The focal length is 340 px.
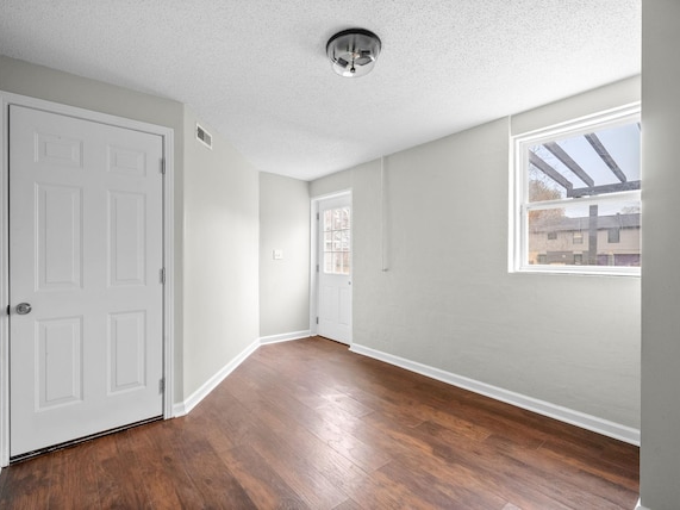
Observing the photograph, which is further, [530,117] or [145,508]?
[530,117]

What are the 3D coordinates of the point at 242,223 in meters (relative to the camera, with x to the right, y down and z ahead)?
(-1.16, -0.38, 4.07)

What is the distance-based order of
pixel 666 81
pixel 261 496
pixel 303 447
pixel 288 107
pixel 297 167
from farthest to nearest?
pixel 297 167 > pixel 288 107 > pixel 303 447 > pixel 261 496 > pixel 666 81

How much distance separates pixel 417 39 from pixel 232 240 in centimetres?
268

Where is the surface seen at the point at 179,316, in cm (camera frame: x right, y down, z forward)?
(-125, 47, 266)

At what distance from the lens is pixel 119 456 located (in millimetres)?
2086

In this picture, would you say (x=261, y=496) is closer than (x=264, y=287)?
Yes

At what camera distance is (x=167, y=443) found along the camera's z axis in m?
2.25

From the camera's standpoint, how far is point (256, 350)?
443cm

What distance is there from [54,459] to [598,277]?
371 centimetres

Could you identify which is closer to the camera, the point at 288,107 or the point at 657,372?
the point at 657,372

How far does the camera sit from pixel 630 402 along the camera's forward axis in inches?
90.4

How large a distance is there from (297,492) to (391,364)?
2.30 m

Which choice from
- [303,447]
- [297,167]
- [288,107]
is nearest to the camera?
[303,447]

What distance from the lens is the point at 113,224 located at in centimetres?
235

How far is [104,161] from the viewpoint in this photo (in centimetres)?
231

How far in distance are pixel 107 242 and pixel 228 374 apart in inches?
72.1

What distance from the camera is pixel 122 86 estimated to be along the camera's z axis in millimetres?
2398

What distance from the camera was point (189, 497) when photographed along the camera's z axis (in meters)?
1.75

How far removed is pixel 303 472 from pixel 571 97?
10.3ft

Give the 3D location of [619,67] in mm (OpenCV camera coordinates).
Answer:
(1752, -1175, 2170)

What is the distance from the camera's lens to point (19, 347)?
204 centimetres

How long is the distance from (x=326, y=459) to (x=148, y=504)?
0.96m
